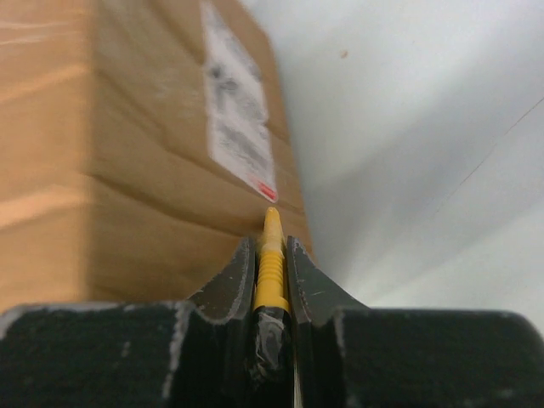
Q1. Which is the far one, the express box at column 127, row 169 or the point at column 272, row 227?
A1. My answer is the point at column 272, row 227.

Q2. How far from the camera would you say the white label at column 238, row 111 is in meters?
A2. Around 0.209 m.

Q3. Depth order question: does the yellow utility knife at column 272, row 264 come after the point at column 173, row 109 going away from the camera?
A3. No

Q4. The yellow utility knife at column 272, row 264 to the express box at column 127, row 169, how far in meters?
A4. I'd say 0.058 m.

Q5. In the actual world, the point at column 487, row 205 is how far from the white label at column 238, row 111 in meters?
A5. It's about 0.184 m.

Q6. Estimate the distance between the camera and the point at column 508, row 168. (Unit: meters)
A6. It's roughly 0.231 m from the lens.

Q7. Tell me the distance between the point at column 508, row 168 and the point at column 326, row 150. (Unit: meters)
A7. About 0.138 m apart.

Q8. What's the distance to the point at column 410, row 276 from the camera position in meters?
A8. The point at column 410, row 276 sits about 0.245 m away.

